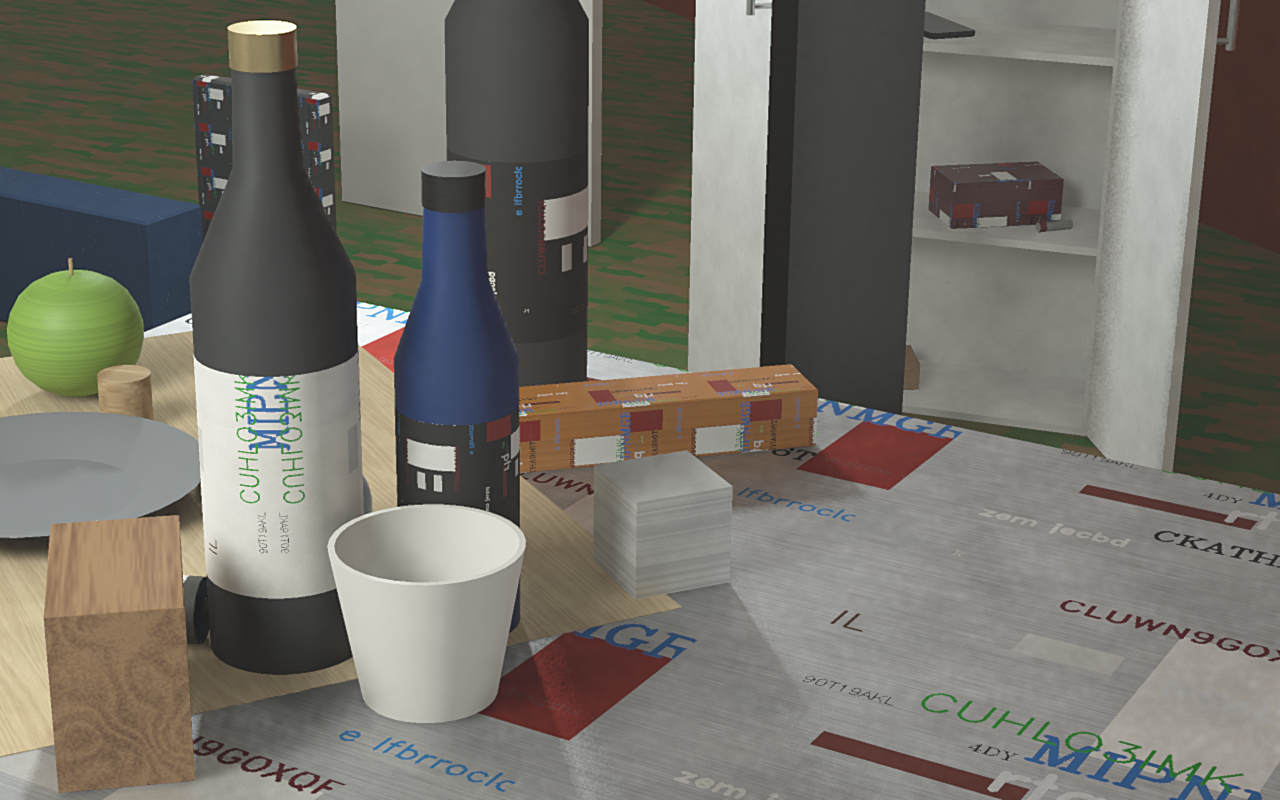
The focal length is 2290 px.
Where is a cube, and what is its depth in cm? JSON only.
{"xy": [662, 524], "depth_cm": 115.8}
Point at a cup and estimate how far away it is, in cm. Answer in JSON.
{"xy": [428, 625], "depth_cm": 101.4}
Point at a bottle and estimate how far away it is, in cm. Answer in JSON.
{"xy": [457, 363], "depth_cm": 106.7}
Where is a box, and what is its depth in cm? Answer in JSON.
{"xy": [665, 417], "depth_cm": 133.5}
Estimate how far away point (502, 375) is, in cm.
107.8
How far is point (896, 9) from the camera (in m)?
2.577
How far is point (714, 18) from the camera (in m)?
3.009
